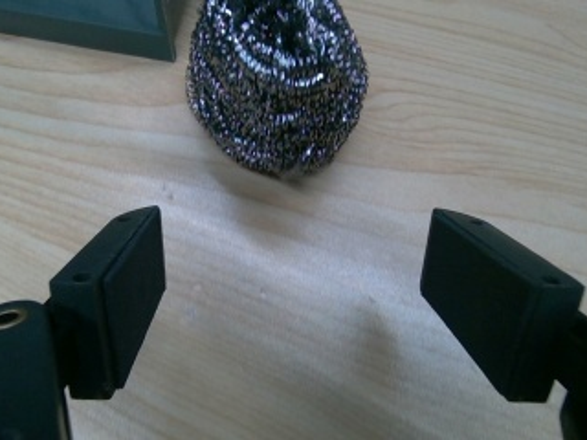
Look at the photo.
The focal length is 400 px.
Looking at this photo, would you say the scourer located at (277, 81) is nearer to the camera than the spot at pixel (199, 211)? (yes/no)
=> yes
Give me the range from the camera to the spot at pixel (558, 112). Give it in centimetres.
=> approximately 16.7 cm
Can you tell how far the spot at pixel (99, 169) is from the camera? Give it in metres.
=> approximately 0.139 m
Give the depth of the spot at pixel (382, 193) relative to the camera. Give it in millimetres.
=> approximately 143 mm
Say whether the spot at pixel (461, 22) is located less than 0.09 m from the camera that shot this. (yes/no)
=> no
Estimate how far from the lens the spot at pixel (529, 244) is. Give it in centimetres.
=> approximately 13.9 cm
